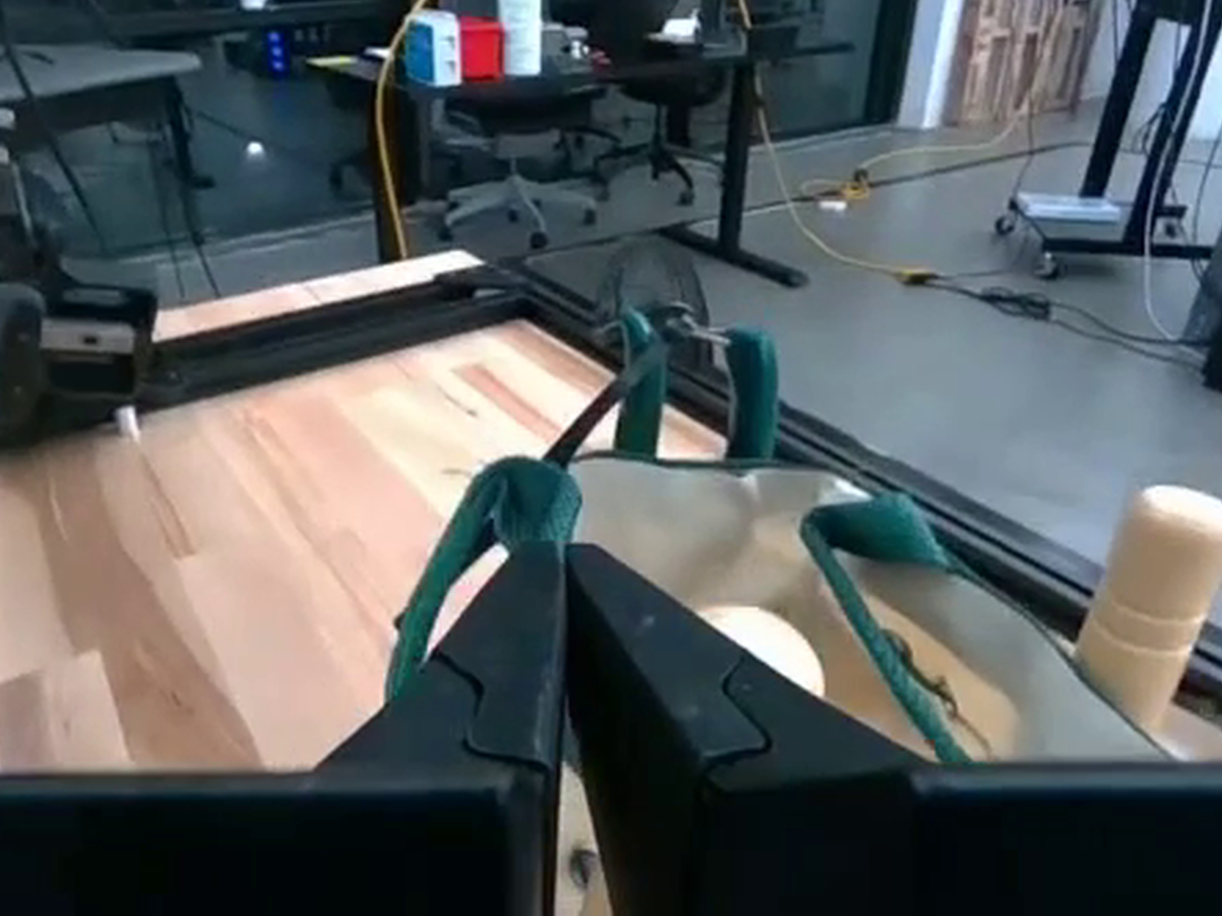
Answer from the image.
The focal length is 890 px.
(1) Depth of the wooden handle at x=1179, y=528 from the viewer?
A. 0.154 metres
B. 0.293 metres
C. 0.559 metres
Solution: A
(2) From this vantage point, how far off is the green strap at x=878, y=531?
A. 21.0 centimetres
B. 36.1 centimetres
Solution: A
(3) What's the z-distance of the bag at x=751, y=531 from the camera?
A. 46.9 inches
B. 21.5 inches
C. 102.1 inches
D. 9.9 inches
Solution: D
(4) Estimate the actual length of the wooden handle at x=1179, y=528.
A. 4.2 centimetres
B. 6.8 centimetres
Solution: A
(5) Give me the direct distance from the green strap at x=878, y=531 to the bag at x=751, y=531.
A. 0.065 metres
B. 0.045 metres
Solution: B
